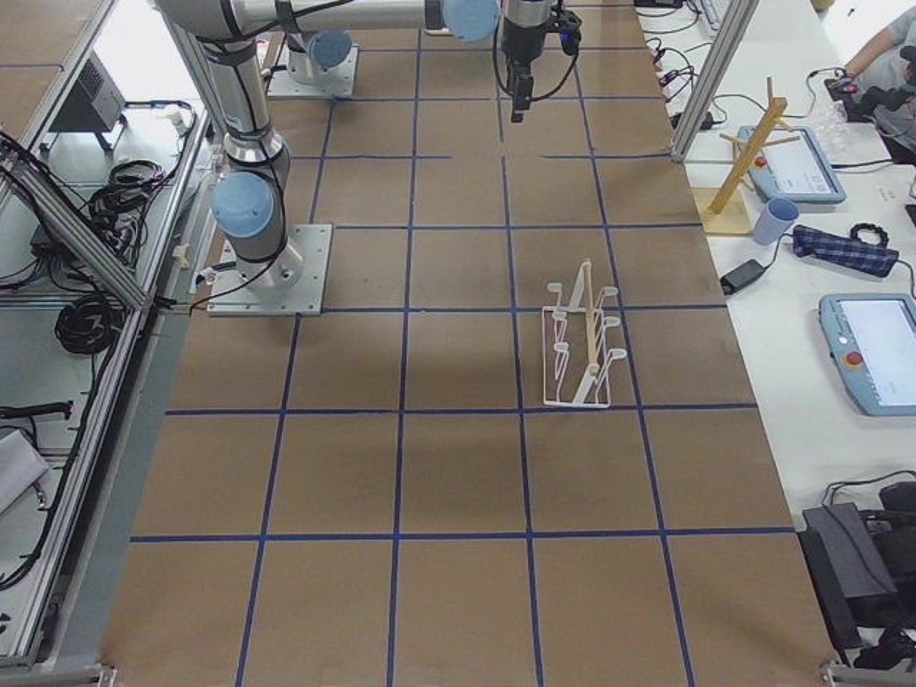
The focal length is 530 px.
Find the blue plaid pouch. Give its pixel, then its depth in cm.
(866, 249), 129.7 cm
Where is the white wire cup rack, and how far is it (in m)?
(577, 358), 1.114 m
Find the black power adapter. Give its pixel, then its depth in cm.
(750, 269), 130.1 cm
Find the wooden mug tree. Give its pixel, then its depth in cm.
(723, 209), 140.0 cm
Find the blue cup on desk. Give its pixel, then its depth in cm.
(779, 213), 130.5 cm
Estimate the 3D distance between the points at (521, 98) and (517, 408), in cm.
57.8
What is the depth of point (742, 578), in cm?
90.7
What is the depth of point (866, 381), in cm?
113.6
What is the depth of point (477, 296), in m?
1.193
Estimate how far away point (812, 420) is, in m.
1.126
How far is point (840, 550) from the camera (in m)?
0.925
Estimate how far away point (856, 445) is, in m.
1.095
